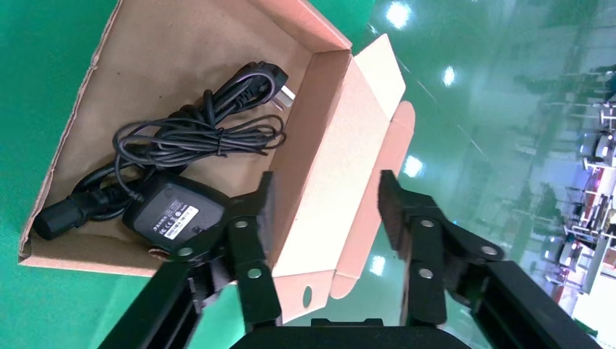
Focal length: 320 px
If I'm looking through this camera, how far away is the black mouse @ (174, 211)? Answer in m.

That's 0.23 meters.

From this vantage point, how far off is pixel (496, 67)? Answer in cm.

It's 67 centimeters away.

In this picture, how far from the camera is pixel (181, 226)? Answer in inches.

Approximately 9 inches.

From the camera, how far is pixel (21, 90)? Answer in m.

Maybe 0.19 meters.

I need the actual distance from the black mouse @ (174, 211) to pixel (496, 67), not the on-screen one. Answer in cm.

Straight line: 71 centimeters.

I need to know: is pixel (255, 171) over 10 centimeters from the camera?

yep

